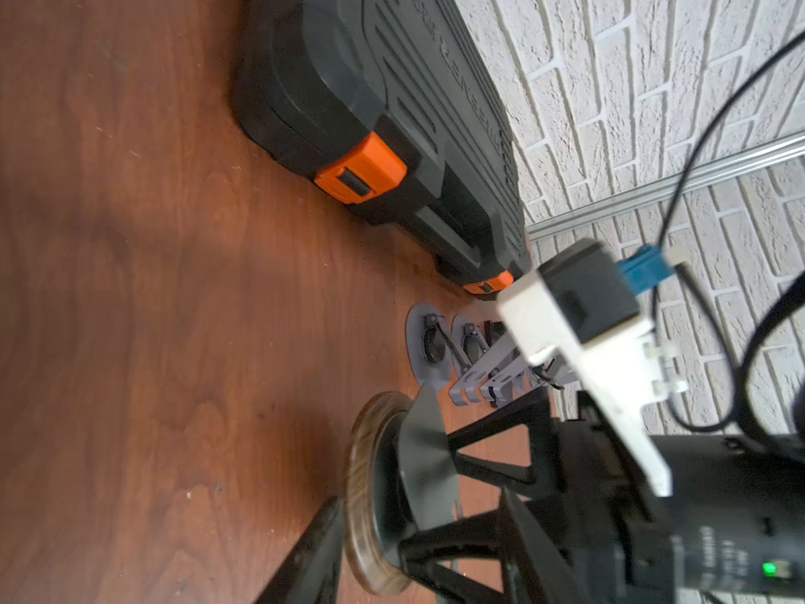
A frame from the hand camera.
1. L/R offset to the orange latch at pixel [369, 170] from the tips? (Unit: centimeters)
left: 4 centimeters
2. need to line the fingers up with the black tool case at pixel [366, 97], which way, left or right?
left
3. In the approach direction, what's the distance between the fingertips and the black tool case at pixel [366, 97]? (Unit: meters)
0.15 meters
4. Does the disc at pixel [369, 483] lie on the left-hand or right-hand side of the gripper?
left
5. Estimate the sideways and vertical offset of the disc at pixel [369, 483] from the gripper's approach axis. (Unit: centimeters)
left: 3 centimeters and down: 5 centimeters
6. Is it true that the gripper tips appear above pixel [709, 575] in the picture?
yes
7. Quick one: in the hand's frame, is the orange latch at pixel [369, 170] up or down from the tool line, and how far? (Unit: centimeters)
up: 7 centimeters
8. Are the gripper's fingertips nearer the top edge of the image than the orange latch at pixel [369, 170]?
no
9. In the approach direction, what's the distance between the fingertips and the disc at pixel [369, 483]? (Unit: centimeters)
5 centimeters
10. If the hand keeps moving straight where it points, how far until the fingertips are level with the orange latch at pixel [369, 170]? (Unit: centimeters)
17 centimeters
